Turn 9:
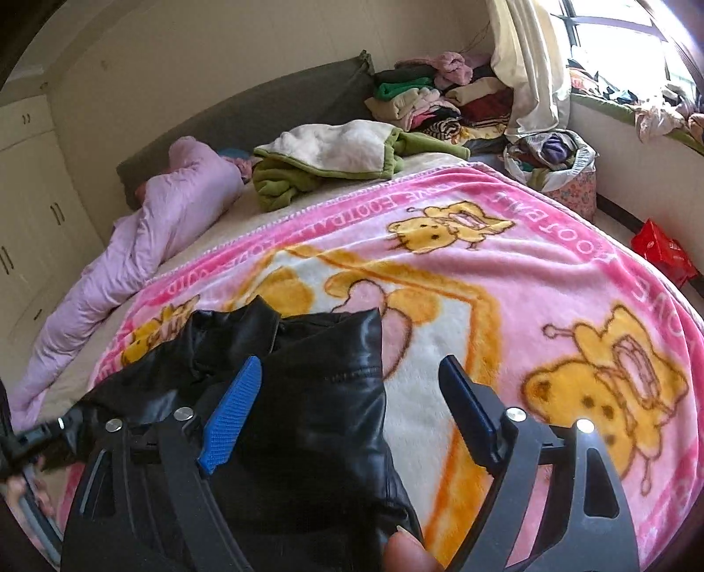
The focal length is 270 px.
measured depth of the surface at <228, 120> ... 150.1 cm
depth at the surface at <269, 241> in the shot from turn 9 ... 58.1 cm
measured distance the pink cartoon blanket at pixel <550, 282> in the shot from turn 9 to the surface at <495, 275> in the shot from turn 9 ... 7.7 cm
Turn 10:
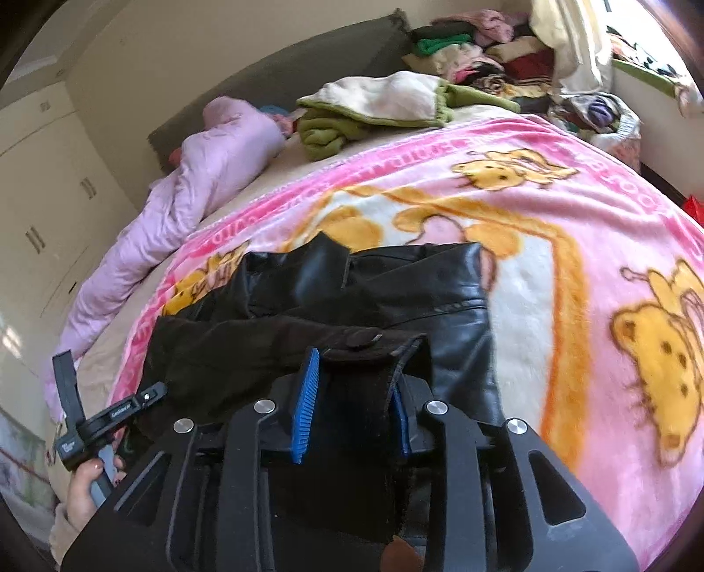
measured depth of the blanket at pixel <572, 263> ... 20.6 cm
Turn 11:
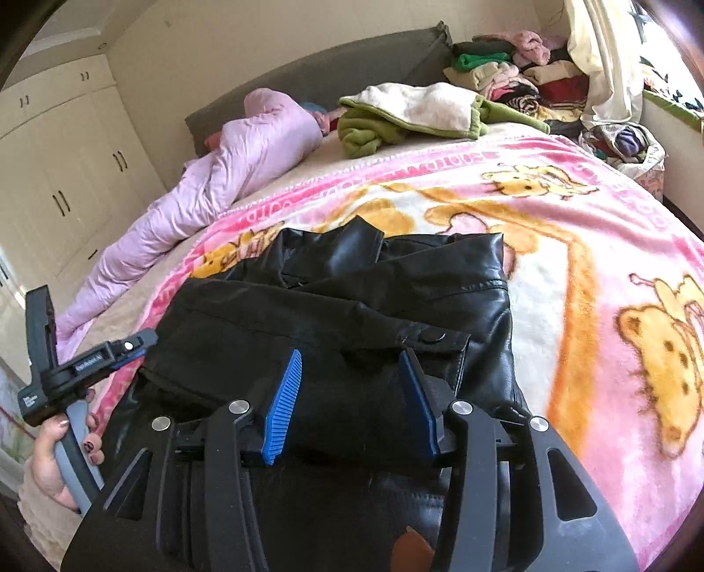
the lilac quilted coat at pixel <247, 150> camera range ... 78.4 cm
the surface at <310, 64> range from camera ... 140.9 cm
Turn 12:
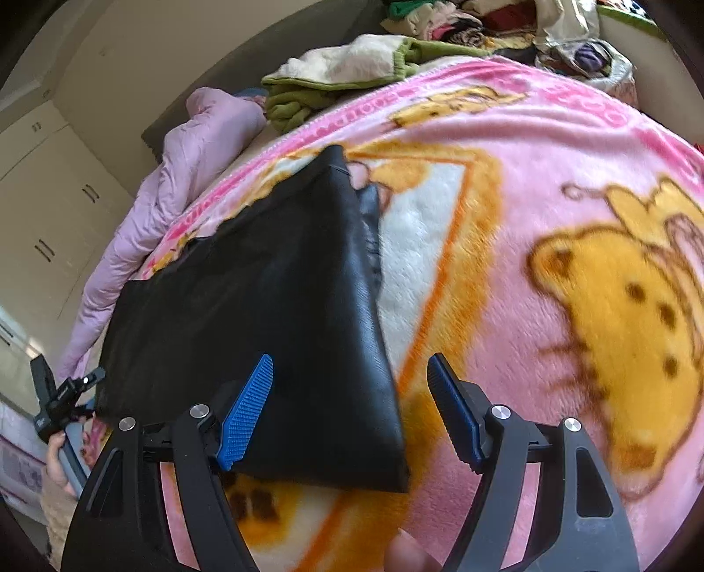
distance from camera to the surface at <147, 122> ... 151.5 cm
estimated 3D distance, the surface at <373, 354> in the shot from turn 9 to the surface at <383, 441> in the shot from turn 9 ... 8.0 cm
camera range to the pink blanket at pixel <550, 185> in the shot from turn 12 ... 14.9 cm
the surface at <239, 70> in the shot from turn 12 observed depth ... 130.0 cm
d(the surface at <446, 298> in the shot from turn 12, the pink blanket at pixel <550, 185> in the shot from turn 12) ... 12.4 cm
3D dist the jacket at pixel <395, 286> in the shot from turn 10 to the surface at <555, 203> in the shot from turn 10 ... 25.0 cm
